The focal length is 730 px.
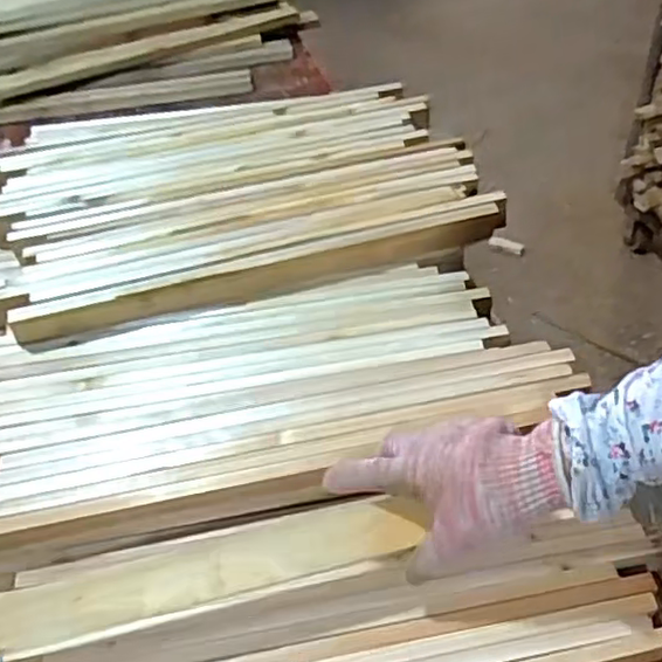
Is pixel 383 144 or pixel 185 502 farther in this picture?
pixel 383 144

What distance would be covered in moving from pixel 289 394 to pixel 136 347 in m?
0.193

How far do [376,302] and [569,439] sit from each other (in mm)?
355

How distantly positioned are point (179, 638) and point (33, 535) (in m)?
0.140

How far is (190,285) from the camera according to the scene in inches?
30.00

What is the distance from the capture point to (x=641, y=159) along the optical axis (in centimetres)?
163.8

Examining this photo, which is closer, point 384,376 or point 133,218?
point 384,376

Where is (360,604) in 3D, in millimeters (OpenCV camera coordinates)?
(22, 208, 535)

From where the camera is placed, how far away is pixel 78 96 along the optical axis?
46.29 inches

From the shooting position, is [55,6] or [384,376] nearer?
[384,376]

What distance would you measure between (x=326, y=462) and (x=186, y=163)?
1.530 ft

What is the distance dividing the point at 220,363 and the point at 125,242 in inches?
7.31

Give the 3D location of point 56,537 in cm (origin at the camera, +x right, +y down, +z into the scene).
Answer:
(-21.2, 16.2, 57.7)

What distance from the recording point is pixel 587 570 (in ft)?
1.764

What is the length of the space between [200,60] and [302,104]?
1.060 ft

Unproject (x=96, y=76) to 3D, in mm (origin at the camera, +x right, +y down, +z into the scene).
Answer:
(-347, -375, 1216)

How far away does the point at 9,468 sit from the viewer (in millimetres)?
605

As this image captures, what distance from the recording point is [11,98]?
3.836ft

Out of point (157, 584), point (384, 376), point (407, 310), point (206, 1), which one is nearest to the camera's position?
point (157, 584)

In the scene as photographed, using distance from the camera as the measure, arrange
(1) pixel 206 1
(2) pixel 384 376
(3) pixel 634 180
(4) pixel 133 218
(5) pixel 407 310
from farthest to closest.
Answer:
(3) pixel 634 180 > (1) pixel 206 1 > (4) pixel 133 218 > (5) pixel 407 310 > (2) pixel 384 376

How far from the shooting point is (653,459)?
430 mm

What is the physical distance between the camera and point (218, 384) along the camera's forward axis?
703mm

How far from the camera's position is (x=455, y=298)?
2.497 feet
